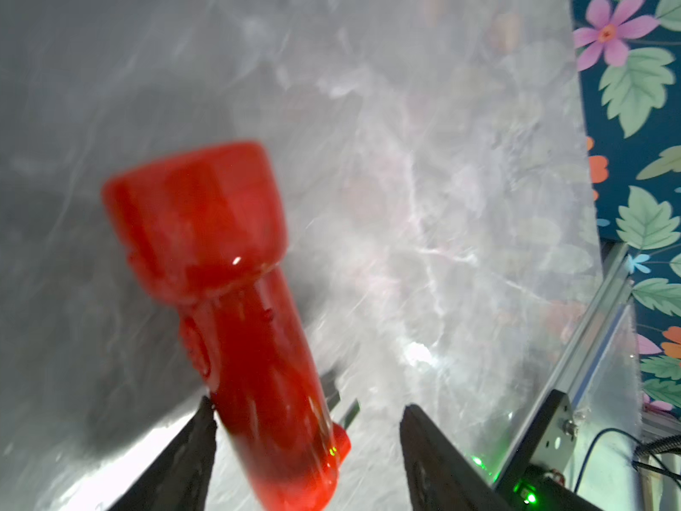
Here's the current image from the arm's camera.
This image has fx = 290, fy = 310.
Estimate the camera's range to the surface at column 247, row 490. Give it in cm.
It's 12cm away.

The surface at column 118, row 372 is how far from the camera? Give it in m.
I'd estimate 0.09m.

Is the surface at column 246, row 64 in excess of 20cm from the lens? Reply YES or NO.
NO

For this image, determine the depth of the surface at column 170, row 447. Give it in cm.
Around 7cm.

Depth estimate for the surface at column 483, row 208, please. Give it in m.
I'd estimate 0.21m.

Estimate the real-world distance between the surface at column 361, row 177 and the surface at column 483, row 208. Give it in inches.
4in or so.

